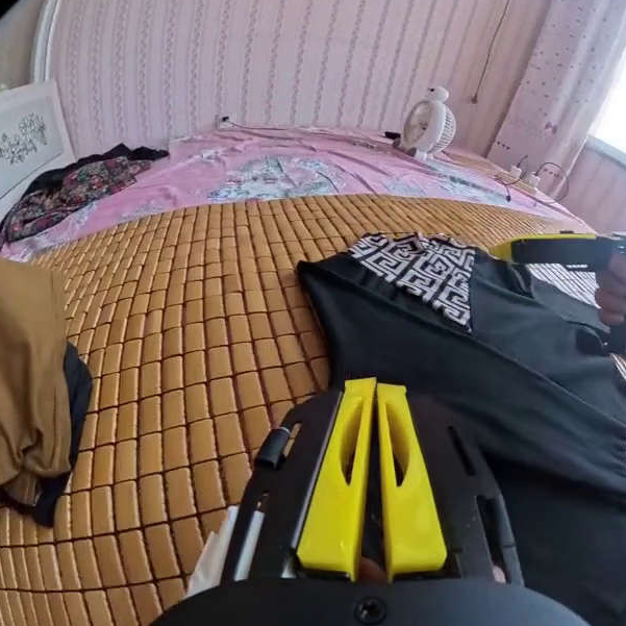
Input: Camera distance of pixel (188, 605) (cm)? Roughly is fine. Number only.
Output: 4
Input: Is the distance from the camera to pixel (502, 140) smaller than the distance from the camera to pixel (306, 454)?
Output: No
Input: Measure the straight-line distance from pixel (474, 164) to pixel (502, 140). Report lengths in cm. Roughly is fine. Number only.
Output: 81
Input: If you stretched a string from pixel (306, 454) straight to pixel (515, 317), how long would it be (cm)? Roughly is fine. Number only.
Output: 40
